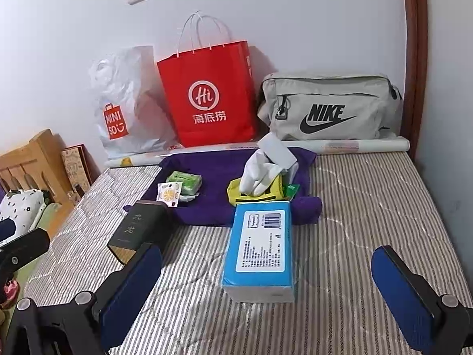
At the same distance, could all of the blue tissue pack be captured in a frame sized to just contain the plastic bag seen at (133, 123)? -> yes
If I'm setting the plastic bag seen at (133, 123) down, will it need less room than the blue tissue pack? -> no
